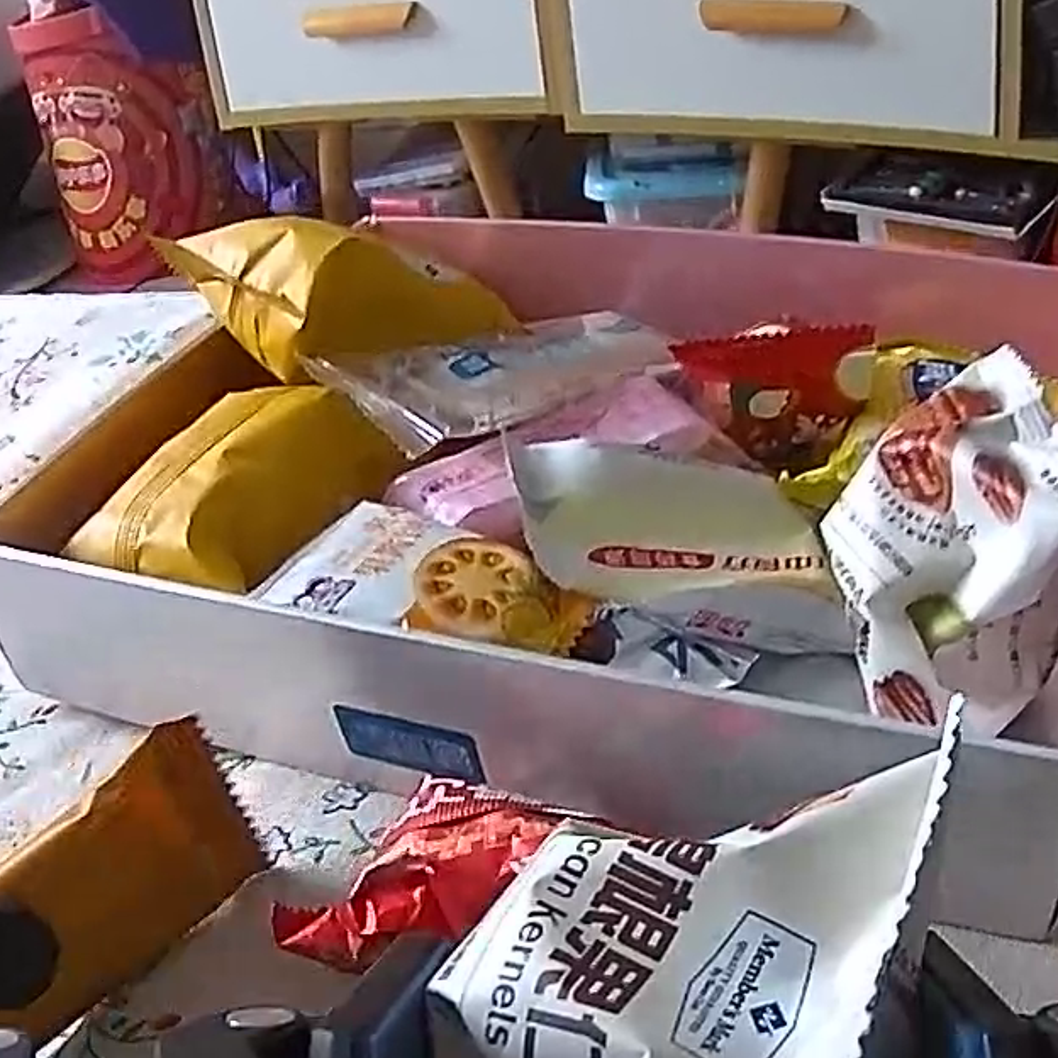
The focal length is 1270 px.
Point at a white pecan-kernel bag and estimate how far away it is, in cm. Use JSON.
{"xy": [680, 1009], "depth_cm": 11.4}
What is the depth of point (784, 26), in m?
0.925
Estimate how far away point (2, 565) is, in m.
0.260
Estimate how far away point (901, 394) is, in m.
0.314
